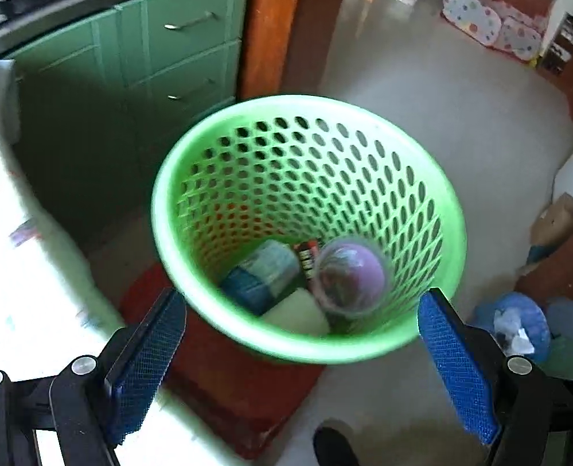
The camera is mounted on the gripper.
how much deeper in the frame is the point at (399, 6) than the point at (429, 74)
Give it in m.
=> About 0.80m.
Not the pixel distance, the real one: how far is the point at (336, 375) from the point at (171, 43) in m?
=> Roughly 0.98m in a straight line.
Tell me: the point at (505, 263) or the point at (491, 3), which is nearer the camera?
=> The point at (505, 263) is in front.
